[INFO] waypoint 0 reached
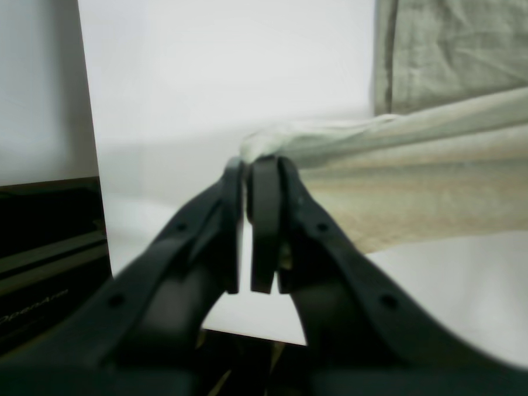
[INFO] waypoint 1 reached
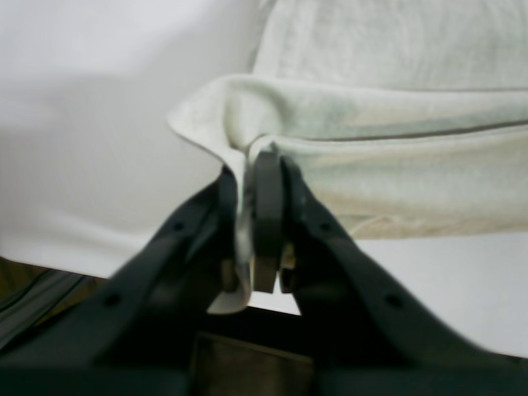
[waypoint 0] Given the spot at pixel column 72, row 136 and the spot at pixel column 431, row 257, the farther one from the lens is the spot at pixel column 72, row 136.
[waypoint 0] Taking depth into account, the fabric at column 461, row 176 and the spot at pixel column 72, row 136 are 19.5 in apart.
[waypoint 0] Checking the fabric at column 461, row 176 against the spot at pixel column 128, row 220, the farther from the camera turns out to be the spot at pixel column 128, row 220.
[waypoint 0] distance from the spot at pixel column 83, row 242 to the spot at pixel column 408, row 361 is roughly 49.6 in
